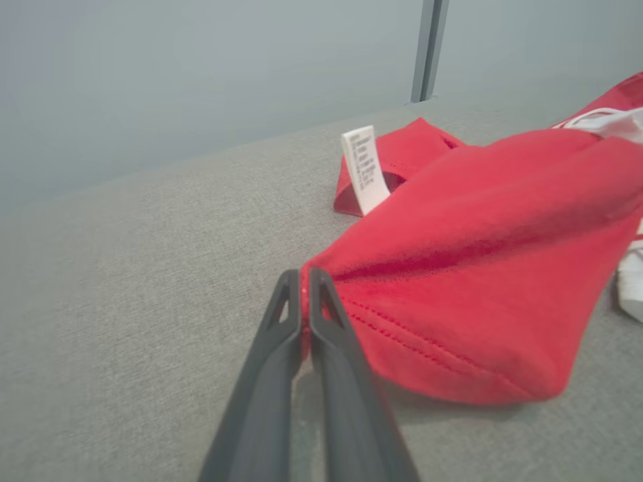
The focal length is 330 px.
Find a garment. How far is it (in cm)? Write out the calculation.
Pixel: (469, 268)
Edges: (383, 202), (596, 300)
Span in the image = √((596 - 383)² + (300 - 202)²) = 234 px
True span ≈ 9.3 cm
Depth = focal length · true span / span in the image = 330 · 9.3 / 234 = 13.1 cm
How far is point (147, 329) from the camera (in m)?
0.17
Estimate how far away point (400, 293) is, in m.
0.12
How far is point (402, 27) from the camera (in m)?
0.61
